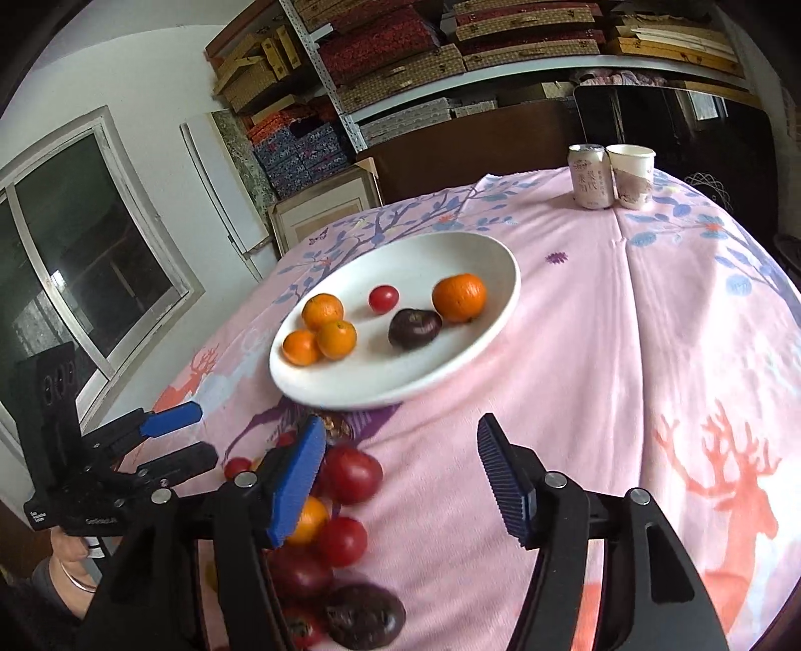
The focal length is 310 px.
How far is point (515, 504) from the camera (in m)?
0.07
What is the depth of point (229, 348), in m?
0.43
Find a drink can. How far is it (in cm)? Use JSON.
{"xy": [592, 175], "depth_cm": 31.6}
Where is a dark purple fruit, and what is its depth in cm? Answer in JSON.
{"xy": [414, 328], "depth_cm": 25.1}
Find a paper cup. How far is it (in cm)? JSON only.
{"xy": [632, 175], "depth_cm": 27.7}
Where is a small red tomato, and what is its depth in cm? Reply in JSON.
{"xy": [383, 299], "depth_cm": 31.0}
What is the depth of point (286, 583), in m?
0.12
